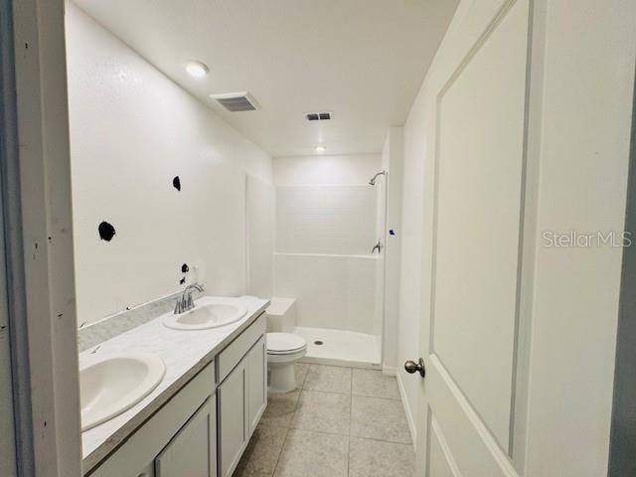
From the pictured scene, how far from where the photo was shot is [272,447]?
1649 mm

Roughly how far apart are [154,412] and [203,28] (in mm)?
1574

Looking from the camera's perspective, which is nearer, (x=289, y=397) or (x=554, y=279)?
(x=554, y=279)

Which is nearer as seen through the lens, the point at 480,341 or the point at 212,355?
the point at 480,341

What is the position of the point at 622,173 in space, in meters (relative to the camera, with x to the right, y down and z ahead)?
(0.34, -0.07, 0.28)

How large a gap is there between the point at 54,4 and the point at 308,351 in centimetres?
288

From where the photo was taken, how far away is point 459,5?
104 cm

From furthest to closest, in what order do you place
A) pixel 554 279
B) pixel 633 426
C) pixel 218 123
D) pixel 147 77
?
pixel 218 123 > pixel 147 77 > pixel 554 279 > pixel 633 426

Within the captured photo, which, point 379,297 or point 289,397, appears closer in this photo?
point 289,397

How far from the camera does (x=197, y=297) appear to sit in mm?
1805

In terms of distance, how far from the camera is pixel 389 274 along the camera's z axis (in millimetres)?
2377

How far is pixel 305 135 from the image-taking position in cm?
253

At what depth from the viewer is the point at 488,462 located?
1.73 feet

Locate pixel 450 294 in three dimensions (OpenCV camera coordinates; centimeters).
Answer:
(38, 16, 73)

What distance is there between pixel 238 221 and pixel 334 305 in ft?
5.35

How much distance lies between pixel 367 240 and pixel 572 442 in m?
2.88

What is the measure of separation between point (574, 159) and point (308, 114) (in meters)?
1.97

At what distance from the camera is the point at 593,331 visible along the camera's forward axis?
0.31 m

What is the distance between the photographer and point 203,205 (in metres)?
1.88

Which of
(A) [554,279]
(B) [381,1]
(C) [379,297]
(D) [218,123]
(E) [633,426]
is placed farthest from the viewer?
(C) [379,297]

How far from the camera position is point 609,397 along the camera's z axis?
0.29 meters

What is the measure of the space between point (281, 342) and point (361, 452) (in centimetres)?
99

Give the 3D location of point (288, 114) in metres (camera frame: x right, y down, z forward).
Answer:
(-0.23, -0.99, 2.04)
